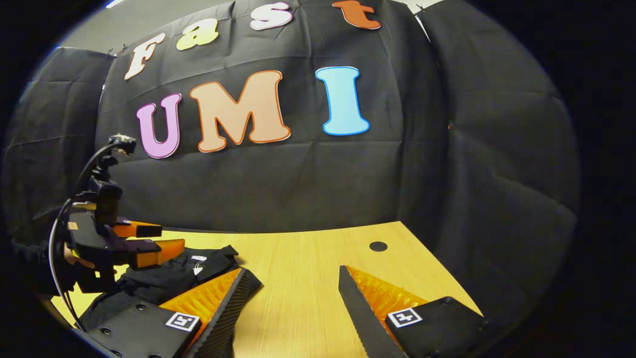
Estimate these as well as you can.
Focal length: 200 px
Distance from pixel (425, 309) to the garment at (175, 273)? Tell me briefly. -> About 0.532 meters.
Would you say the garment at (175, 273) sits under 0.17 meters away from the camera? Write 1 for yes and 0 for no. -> 0
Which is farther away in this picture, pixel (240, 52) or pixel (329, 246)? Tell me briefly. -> Farther: pixel (240, 52)
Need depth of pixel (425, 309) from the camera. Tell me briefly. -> Around 0.063 meters.
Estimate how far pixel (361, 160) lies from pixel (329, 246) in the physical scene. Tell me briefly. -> Estimated: 0.348 meters.
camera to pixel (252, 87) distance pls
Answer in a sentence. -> It's roughly 0.620 meters from the lens.
